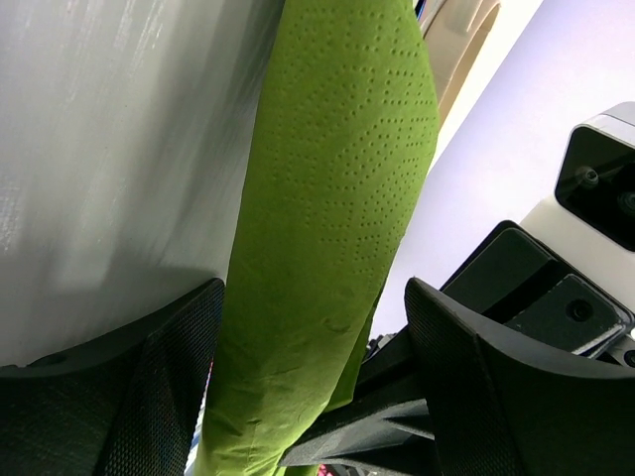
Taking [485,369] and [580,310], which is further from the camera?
[580,310]

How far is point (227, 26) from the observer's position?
6.9 centimetres

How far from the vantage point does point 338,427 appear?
12.6cm

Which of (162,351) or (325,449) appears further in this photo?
(325,449)

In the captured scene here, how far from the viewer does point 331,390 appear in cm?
11.8

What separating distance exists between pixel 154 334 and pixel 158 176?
0.126 ft

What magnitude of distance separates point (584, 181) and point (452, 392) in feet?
0.39

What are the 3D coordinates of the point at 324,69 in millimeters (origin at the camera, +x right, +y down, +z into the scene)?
(1, -33, 76)

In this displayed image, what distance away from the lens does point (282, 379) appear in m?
0.11

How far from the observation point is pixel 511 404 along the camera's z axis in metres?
0.07

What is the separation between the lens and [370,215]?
3.61 inches

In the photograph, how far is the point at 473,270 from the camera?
0.524 feet

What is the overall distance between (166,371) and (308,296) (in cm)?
3.9

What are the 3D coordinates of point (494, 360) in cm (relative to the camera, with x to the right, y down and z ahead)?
(3.5, 2.4, 7.7)

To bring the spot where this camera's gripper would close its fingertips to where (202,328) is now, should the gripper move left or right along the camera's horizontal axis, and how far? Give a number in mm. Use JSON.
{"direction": "left", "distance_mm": 33}

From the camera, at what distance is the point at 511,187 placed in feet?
2.15

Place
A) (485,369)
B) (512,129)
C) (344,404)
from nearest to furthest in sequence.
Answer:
(485,369) → (344,404) → (512,129)

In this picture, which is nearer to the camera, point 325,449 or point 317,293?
point 317,293

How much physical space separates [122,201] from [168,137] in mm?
15

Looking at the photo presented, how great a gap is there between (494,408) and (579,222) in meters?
0.12

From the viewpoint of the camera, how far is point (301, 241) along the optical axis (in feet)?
0.31

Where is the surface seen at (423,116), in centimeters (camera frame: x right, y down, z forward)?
(2.3, -2.7, 8.4)

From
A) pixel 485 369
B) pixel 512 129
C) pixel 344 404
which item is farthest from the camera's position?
pixel 512 129

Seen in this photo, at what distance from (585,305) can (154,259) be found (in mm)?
141

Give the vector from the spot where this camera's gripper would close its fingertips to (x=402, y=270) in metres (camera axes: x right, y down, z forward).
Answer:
(0.167, 0.040, 0.610)

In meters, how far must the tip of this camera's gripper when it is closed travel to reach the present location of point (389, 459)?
0.07

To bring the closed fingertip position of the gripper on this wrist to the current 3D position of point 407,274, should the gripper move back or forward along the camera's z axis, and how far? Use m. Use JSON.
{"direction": "forward", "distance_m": 0.606}
